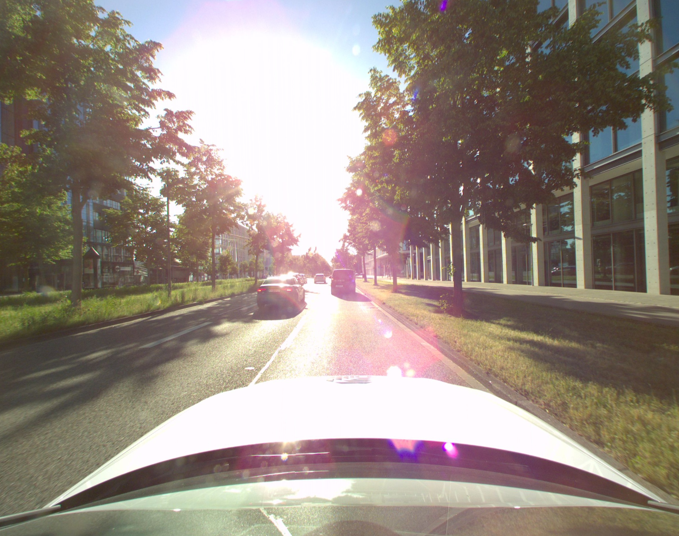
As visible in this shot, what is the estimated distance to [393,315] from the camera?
931cm

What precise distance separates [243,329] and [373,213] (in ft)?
45.3

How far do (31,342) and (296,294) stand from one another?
7.92 meters

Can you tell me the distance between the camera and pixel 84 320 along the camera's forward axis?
814cm

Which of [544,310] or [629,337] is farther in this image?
[544,310]

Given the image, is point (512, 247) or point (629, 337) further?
point (512, 247)

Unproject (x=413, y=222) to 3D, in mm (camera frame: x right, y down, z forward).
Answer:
(5173, -3111, 19265)

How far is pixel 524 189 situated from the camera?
25.0 feet

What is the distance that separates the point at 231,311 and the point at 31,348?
562cm

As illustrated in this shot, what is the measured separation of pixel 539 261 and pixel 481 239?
27.0 ft

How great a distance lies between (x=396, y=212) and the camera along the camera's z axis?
17.7 metres

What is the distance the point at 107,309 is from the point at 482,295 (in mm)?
16555

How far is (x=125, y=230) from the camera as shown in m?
27.0

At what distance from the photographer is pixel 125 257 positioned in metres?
28.2

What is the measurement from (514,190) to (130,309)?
13400 mm

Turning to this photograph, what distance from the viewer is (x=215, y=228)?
18366mm

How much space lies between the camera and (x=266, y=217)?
27838mm

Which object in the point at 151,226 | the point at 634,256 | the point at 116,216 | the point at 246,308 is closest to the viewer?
the point at 246,308

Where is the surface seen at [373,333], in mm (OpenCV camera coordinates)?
(813, 1548, 6596)

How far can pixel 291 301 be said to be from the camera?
1148 cm

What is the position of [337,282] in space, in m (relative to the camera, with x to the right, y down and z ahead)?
(-0.09, 0.99, 18.89)

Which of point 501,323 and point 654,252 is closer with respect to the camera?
point 501,323

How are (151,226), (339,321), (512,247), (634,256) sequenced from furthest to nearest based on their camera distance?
(151,226), (512,247), (634,256), (339,321)
